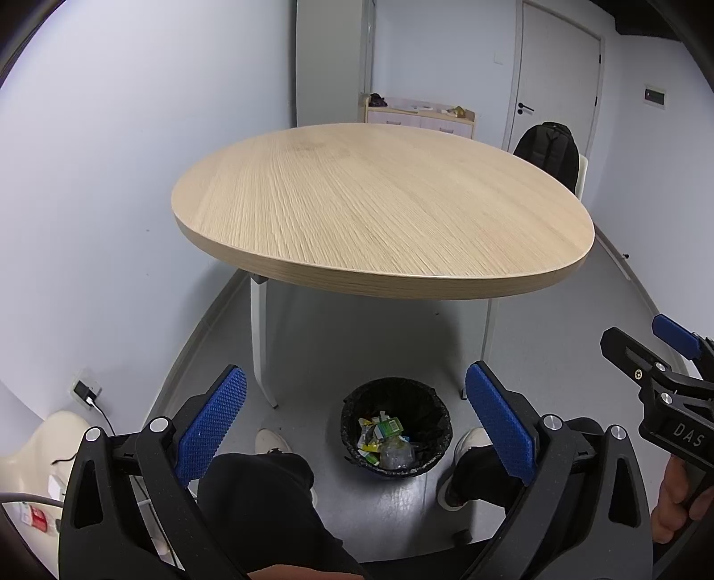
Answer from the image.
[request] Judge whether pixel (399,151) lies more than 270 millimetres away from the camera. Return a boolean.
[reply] True
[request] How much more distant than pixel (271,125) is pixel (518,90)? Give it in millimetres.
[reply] 302 millimetres.
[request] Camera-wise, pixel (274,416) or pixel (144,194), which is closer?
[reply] Pixel (144,194).
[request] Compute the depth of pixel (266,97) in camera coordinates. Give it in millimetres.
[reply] 1103 millimetres.
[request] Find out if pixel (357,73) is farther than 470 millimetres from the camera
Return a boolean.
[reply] True
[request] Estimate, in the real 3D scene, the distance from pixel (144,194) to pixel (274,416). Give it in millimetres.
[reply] 816 millimetres.
